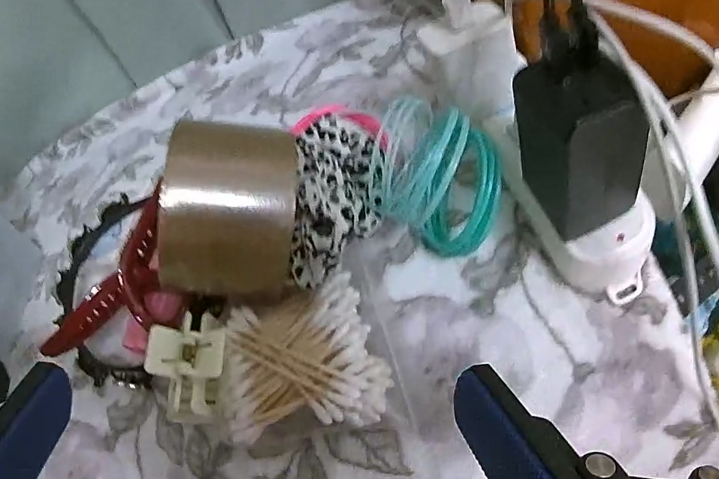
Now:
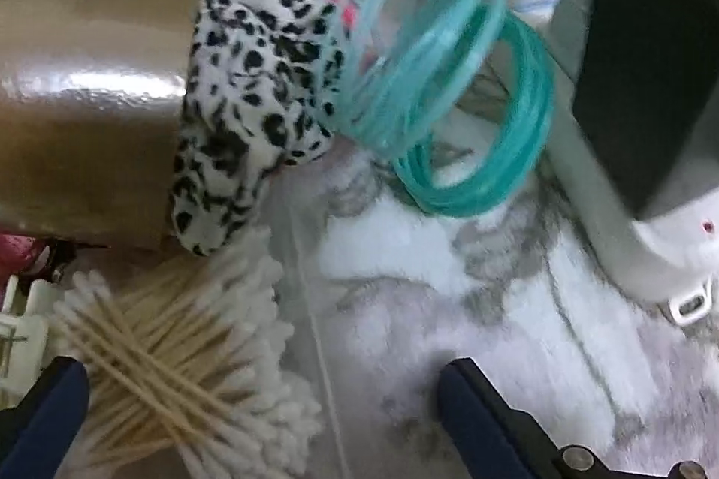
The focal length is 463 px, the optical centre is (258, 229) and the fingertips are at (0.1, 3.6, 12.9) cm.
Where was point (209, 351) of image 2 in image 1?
[324, 343]
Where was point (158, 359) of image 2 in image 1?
[293, 350]
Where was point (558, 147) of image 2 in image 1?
[522, 202]
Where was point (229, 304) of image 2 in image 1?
[332, 317]
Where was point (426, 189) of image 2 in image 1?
[443, 242]
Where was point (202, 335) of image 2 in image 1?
[318, 336]
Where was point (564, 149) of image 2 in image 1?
[525, 203]
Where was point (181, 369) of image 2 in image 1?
[308, 355]
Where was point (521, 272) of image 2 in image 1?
[504, 284]
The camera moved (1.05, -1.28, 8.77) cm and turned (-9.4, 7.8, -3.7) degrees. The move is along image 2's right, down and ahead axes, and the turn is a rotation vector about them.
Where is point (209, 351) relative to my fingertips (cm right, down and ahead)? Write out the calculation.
In image 1: (324, 343)
Lens distortion: small
Corrected for the turn = (324, 343) rotated by (9.4, -7.8, 3.7) degrees = (255, 266)
Parallax in y = 266 − 351 = -85 px
Pixels from centre = 266 − 229 = 37 px
Depth = (focal length × move down − pixels from centre × move ahead) ÷ parallax = (463 × (-1.28) − 37 × 8.77) ÷ (-85) = (-592.64 − 324.49) ÷ (-85) = -917.13 ÷ (-85) = 10.8 cm
Right of the camera = (x − centre x) × depth ÷ focal length = (209 − 258) × 10.8 ÷ 463 = -1.1 cm
Down from the camera = (y − centre y) × depth ÷ focal length = (351 − 229) × 10.8 ÷ 463 = 2.8 cm
From the fingertips = (right, down, depth) − fingertips = (-1.1, 2.8, 10.8) − (0.1, 3.6, 12.9) = (-1.2, -0.8, -2.1) cm
Between the fingers? maybe
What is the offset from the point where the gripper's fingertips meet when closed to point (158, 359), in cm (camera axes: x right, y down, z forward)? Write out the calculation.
In image 1: (293, 350)
Lens distortion: small
Corrected for the turn = (293, 350) rotated by (9.4, -7.8, 3.7) degrees = (224, 271)
Parallax in y = 271 − 359 = -88 px
Pixels from centre = 271 − 229 = 42 px
Depth = (focal length × move down − pixels from centre × move ahead) ÷ parallax = (463 × (-1.28) − 42 × 8.77) ÷ (-88) = (-592.64 − 368.34) ÷ (-88) = -960.98 ÷ (-88) = 10.9 cm
Right of the camera ≈ -2.5 cm
Down from the camera ≈ 3.2 cm
From the fingertips = (right, down, depth) − fingertips = (-2.5, 3.2, 10.9) − (0.1, 3.6, 12.9) = (-2.6, -0.4, -2.0) cm
Between the fingers? maybe
